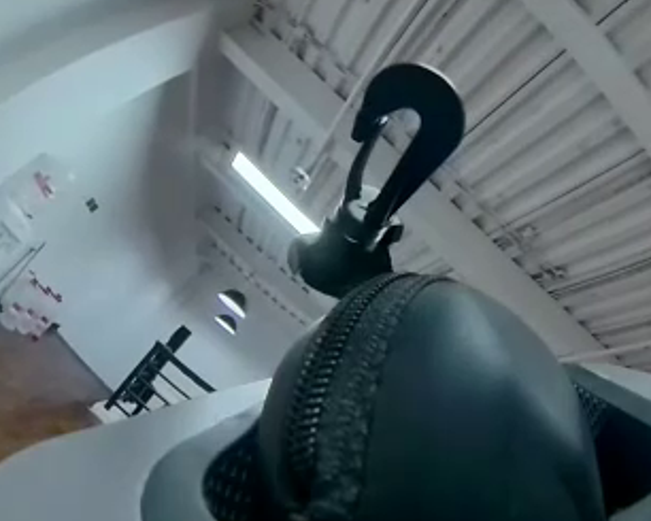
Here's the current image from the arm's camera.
Q1. Could you work out the distance between pixel x=205, y=69 and pixel x=260, y=86?
a) 2.74 metres
b) 0.80 metres
c) 1.49 metres
A1. b

Q2. Need the closer of pixel x=205, y=69 and pixel x=466, y=254 to the camera.
a) pixel x=466, y=254
b) pixel x=205, y=69
A2. a

Q3. From where the camera stands, is pixel x=305, y=309 or pixel x=577, y=105 closer?
a) pixel x=305, y=309
b) pixel x=577, y=105
A3. b

Q4. does pixel x=188, y=37 exceed 1 metre in distance from the camera
a) Yes
b) No
A4. a

Q5. At what distance from the camera does pixel x=260, y=86 appear?
a) 4.36 metres
b) 2.17 metres
A5. b

Q6. What distance is there between pixel x=188, y=37 and pixel x=466, y=254?
a) 1.60 metres
b) 2.45 metres
A6. b

Q7. Work out how far pixel x=201, y=60 is from the camera's viewpoint.
a) 2.20 metres
b) 3.84 metres
A7. a

